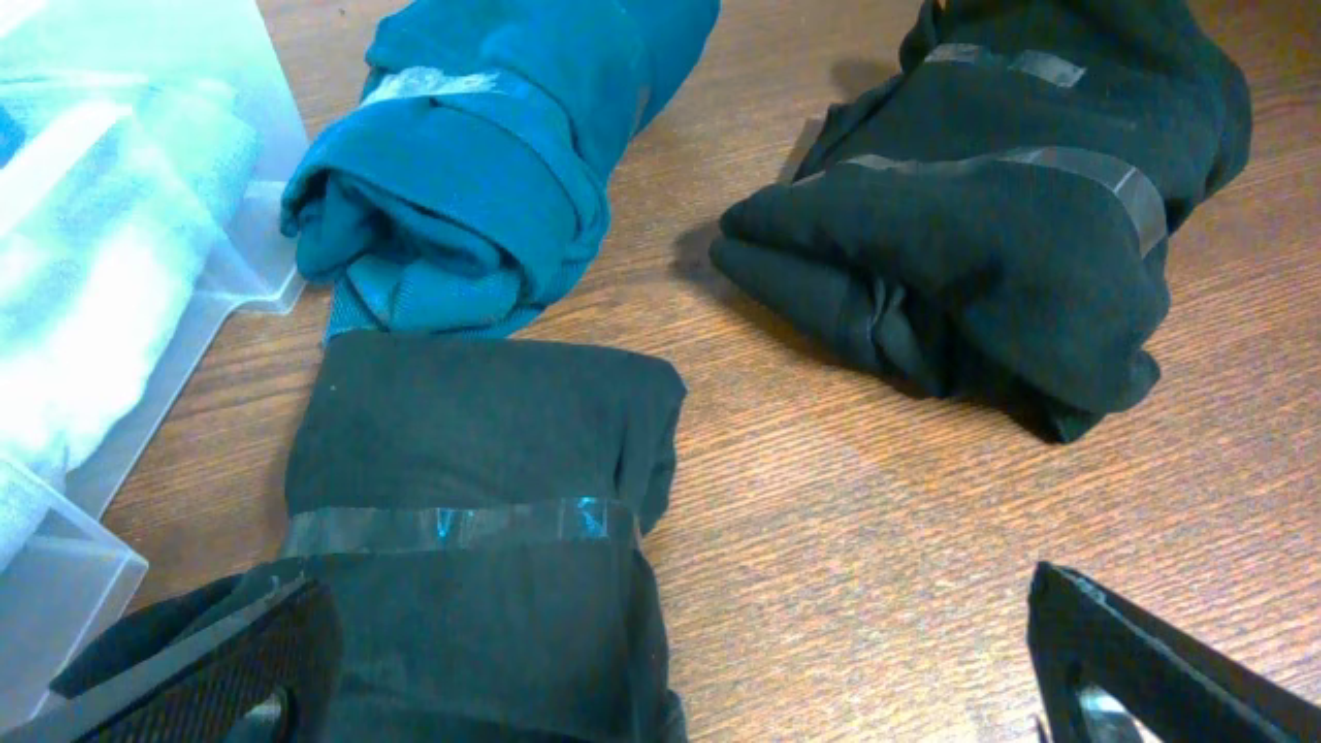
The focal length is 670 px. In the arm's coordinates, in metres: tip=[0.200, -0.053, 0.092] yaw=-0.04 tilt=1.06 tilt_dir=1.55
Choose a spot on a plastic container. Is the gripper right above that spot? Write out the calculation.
Plastic container: pixel (71, 578)
Spot straight below the gripper: (663, 712)
Error right in the image ≈ -0.185 m
Error up in the image ≈ 0.040 m
Image right, in the arm's axes = (cos(yaw), sin(yaw)) = (cos(-0.04), sin(-0.04)) = (0.999, -0.040)
Image up, in the arm's axes = (-sin(yaw), cos(yaw)) = (0.040, 0.999)
Move = error right * image right + error up * image up = -0.185 * (0.999, -0.040) + 0.040 * (0.040, 0.999) = (-0.183, 0.047) m
New position = tip + move = (0.200, -0.053) + (-0.183, 0.047) = (0.017, -0.006) m
Distance to move = sqrt((-0.183)^2 + 0.047^2) = 0.189 m
Lined up (within 0.02 m)? 0.189 >= 0.02, so no
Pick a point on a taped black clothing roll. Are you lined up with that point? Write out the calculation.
Taped black clothing roll: pixel (956, 248)
Spot straight below the gripper: (663, 712)
Error right in the image ≈ 0.092 m
Error up in the image ≈ 0.128 m
Image right, in the arm's axes = (cos(yaw), sin(yaw)) = (cos(-0.04), sin(-0.04)) = (0.999, -0.040)
Image up, in the arm's axes = (-sin(yaw), cos(yaw)) = (0.040, 0.999)
Move = error right * image right + error up * image up = 0.092 * (0.999, -0.040) + 0.128 * (0.040, 0.999) = (0.097, 0.124) m
New position = tip + move = (0.200, -0.053) + (0.097, 0.124) = (0.297, 0.071) m
Distance to move = sqrt(0.097^2 + 0.124^2) = 0.157 m
Lined up (within 0.02 m)? 0.157 >= 0.02, so no
